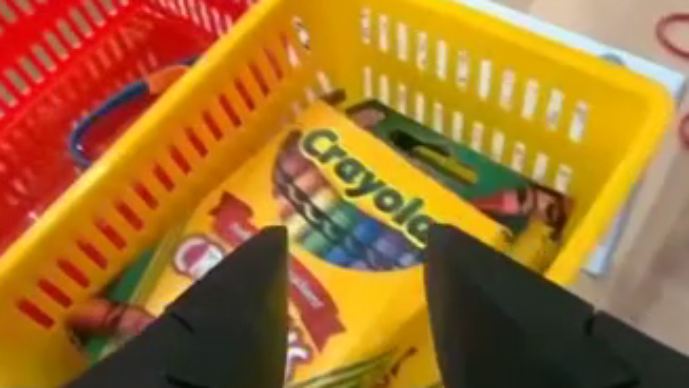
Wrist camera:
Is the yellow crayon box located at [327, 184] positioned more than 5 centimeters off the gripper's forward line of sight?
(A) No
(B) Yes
A
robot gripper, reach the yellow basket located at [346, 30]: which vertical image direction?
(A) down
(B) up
B
